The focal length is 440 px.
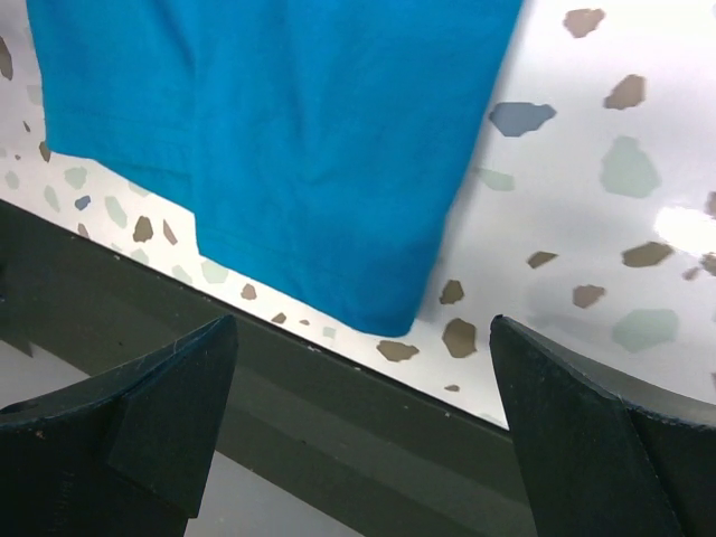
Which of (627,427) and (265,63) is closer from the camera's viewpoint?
(627,427)

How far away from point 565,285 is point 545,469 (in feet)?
0.24

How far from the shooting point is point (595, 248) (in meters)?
0.15

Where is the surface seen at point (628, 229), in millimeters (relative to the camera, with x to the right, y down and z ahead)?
(85, -15, 141)

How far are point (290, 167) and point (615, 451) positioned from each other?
0.481 ft

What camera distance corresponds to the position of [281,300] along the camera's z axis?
217mm

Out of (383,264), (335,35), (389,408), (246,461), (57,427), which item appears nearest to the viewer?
(57,427)

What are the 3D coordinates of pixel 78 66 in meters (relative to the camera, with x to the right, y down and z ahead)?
(-0.135, -0.098, 0.203)

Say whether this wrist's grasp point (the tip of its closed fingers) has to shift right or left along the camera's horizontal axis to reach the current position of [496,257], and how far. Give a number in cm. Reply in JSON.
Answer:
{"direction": "right", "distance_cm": 4.9}

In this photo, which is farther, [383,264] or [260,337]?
[260,337]

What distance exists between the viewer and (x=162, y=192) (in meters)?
0.22

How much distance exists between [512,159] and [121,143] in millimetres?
180

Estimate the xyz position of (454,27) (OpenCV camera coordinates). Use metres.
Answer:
(0.028, -0.078, 0.137)

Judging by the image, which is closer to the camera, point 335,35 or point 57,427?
point 57,427

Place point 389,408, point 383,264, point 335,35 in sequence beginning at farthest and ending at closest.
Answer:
point 389,408 > point 383,264 > point 335,35

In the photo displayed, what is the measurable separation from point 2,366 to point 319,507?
309 mm

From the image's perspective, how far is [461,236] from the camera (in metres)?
0.17

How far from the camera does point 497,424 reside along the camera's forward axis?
192 millimetres

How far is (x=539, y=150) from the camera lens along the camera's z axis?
0.14m

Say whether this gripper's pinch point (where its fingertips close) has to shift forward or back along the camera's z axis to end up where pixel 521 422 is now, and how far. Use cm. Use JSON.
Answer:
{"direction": "back", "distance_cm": 3.0}

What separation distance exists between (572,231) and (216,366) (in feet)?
0.40

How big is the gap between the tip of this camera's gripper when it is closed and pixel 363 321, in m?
0.03

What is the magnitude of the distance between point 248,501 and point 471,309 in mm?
218

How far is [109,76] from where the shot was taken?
199mm

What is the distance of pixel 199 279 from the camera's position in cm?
23.5

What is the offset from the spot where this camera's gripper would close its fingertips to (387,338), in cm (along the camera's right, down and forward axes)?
(1.1, 1.0, 4.9)

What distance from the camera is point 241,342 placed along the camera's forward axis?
0.777 feet
